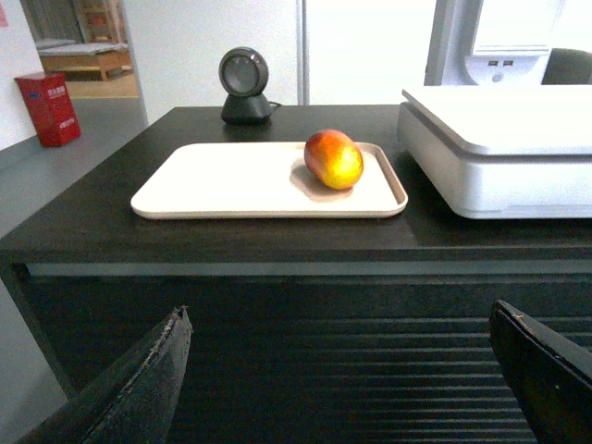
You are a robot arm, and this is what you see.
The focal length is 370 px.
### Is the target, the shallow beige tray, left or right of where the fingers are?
Left

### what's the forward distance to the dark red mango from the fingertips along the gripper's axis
About 32.5cm

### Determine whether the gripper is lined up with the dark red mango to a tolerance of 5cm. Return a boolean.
False

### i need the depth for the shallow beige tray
About 47.7cm

